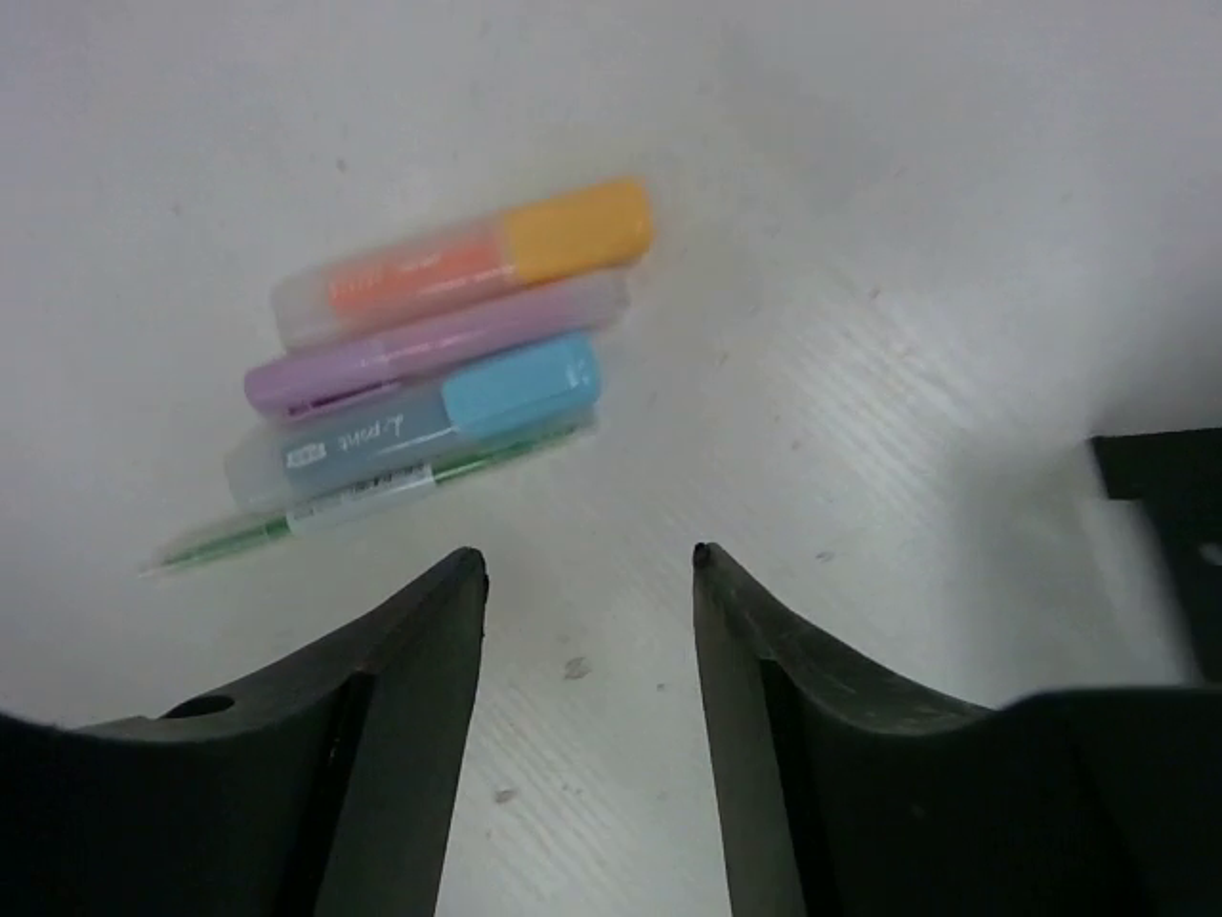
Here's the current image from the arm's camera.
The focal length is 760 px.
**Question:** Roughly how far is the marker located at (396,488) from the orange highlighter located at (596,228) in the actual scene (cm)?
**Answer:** 9.9 cm.

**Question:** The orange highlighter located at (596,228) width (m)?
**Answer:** 0.023 m.

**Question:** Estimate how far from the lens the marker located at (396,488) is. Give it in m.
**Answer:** 0.233 m.

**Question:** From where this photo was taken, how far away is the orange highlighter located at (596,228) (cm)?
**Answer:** 21.8 cm.

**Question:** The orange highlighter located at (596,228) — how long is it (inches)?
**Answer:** 4.8 in.

